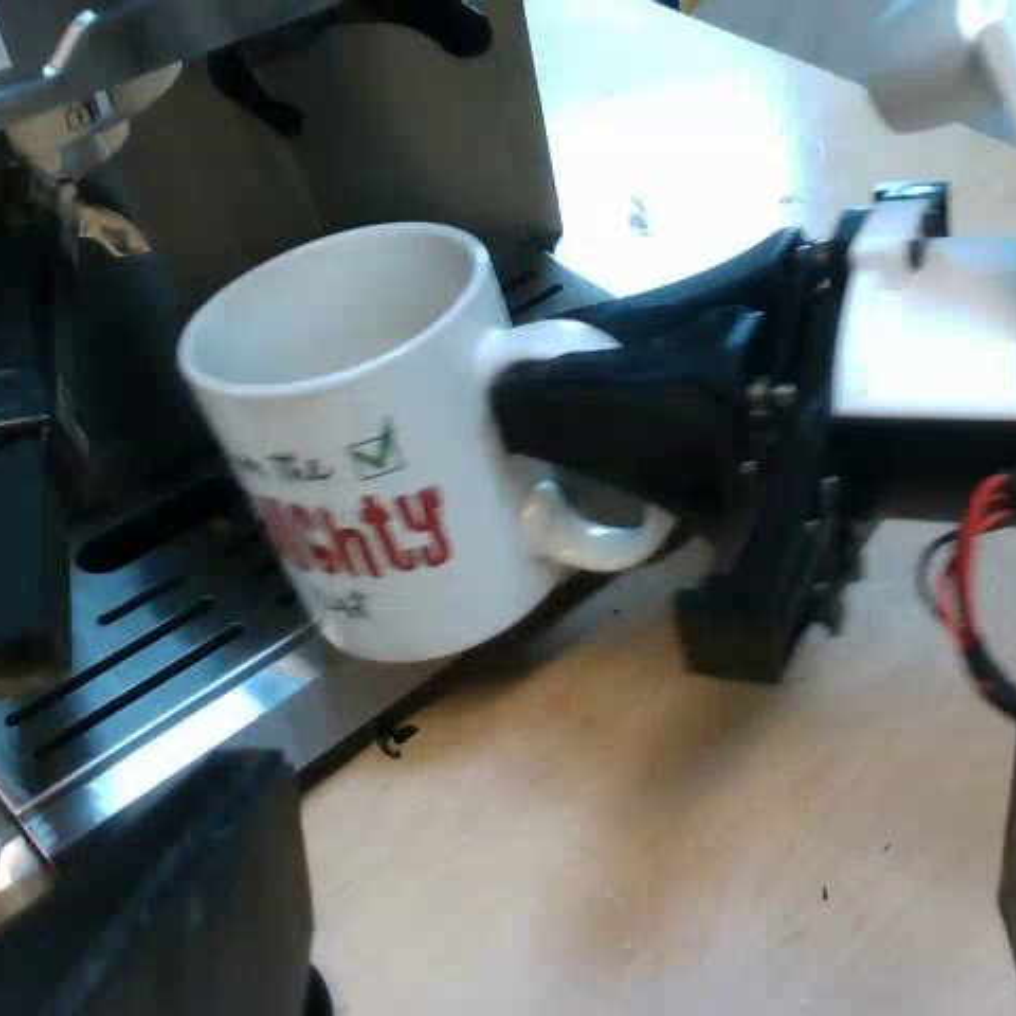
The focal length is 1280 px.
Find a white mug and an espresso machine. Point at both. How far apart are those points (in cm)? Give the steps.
White mug: pixel (430, 561), depth ≈ 33.4 cm
Espresso machine: pixel (58, 540), depth ≈ 22.1 cm
Gap across the image ≈ 4.8 cm
Depth gap = 33.4 - 22.1 = 11.3 cm
Total distance = √(gap across the image² + depth gap²) = √(4.8² + 11.3²) = 12.3 cm
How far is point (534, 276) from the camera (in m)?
0.511
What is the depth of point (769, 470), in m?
0.259
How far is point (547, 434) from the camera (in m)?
0.307
